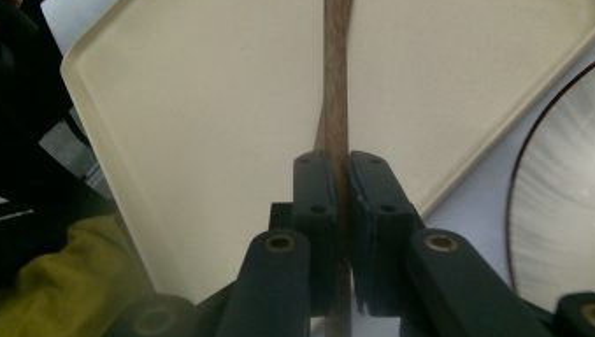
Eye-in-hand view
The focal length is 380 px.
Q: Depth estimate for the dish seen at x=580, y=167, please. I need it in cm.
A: Around 14.2 cm
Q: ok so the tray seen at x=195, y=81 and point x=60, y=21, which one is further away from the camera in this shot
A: Point x=60, y=21
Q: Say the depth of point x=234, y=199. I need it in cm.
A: Around 22.6 cm
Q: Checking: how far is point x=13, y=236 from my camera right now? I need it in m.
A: Around 0.367 m
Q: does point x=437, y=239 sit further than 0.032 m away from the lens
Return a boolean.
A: True
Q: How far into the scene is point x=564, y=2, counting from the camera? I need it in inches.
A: Around 7.1 in
